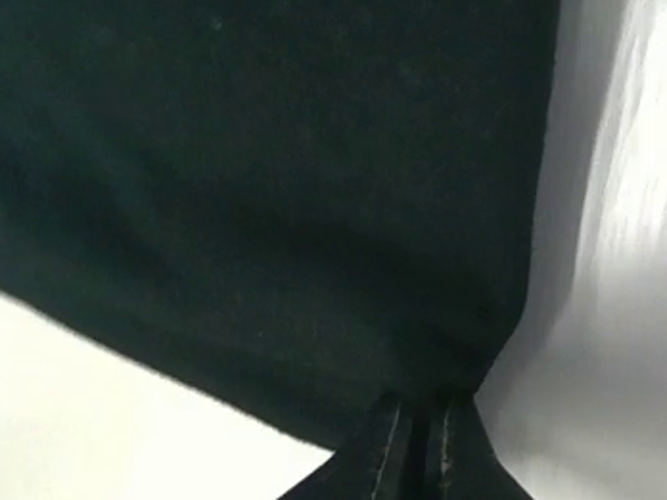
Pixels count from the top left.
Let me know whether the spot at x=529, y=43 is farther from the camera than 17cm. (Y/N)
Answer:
N
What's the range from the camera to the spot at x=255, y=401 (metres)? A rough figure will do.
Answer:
Approx. 0.19m
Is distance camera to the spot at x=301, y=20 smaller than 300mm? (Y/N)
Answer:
Y
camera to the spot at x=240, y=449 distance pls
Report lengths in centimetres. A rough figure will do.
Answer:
Approx. 20cm
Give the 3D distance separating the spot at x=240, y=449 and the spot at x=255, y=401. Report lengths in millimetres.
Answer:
Approx. 20mm
